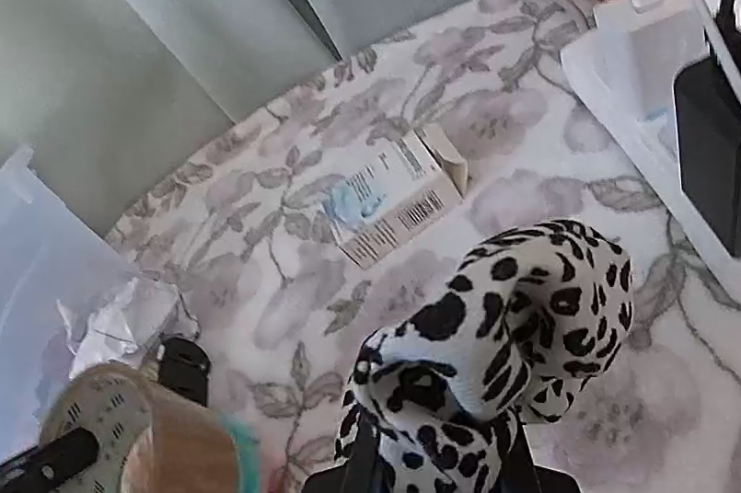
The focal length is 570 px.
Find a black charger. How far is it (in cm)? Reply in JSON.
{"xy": [726, 177], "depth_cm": 15.8}
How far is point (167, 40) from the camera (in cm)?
38.9
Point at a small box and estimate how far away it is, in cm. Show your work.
Pixel: (399, 185)
Opposite edges: (333, 227), (450, 142)
Span in the image = √((450 - 333)² + (227 - 142)²) = 145 px
True span ≈ 8.1 cm
Depth = focal length × true span / span in the image = 570 × 8.1 / 145 = 31.8 cm
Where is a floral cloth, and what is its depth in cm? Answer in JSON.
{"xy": [722, 438], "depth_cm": 18.0}
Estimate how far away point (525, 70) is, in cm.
35.1
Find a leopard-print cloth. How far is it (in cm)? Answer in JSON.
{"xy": [532, 317], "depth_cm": 10.2}
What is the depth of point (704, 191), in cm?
18.2
